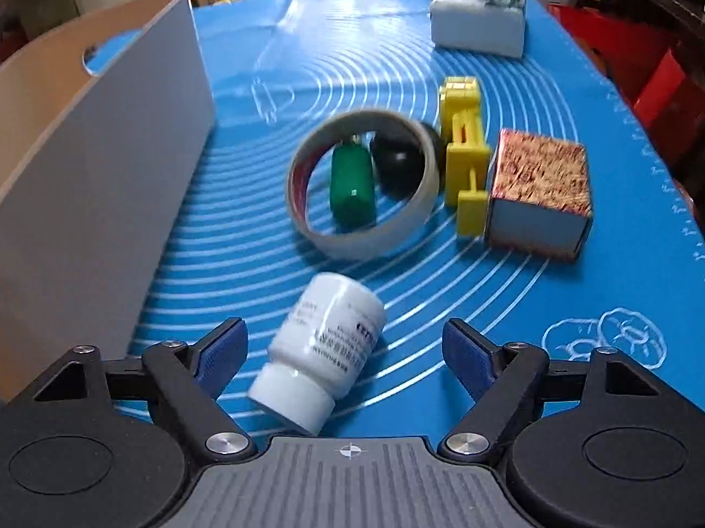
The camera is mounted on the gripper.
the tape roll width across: 79 millimeters.
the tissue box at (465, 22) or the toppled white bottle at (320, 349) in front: The toppled white bottle.
